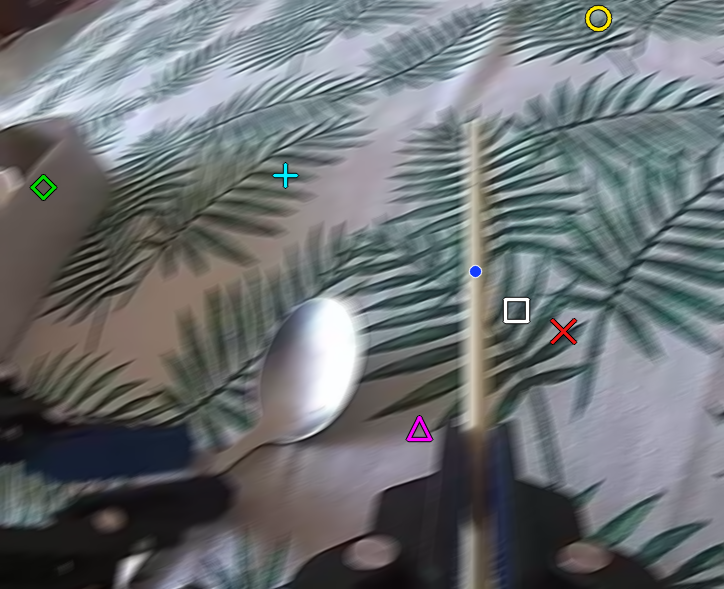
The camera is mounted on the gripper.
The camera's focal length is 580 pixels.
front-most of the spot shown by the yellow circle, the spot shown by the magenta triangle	The spot shown by the magenta triangle.
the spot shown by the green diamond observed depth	27.9 cm.
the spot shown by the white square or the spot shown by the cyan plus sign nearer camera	The spot shown by the white square.
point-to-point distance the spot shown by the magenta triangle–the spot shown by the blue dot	5.7 cm.
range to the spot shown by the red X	18.0 cm.
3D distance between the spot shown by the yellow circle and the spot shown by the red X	23.0 cm.
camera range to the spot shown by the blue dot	14.5 cm.
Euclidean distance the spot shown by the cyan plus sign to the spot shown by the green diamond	13.6 cm.
